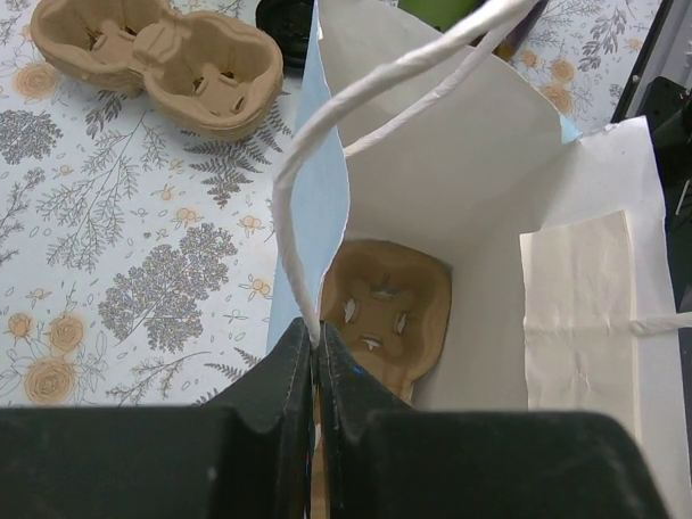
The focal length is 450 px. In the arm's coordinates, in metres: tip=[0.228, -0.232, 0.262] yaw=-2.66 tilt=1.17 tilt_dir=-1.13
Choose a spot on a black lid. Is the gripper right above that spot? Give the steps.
Black lid: at (286, 19)
Going straight down, the gripper lands at: (288, 380)
Offset right in the picture ≈ -0.014 m
Offset up in the picture ≈ 0.350 m
Picture right, in the arm's axes = (cos(yaw), sin(yaw)) = (cos(-2.66), sin(-2.66)) = (-0.886, -0.463)
Picture up, in the arm's axes = (-sin(yaw), cos(yaw)) = (0.463, -0.886)
Move = offset right × picture right + offset up × picture up = -0.014 × (-0.886, -0.463) + 0.350 × (0.463, -0.886) = (0.174, -0.304) m
Target = tip + move = (0.228, -0.232) + (0.174, -0.304) = (0.402, -0.536) m
Distance to move = √(0.174² + (-0.304)²) = 0.350 m
Lined up (within 0.02 m)? 0.350 ≥ 0.02, so no
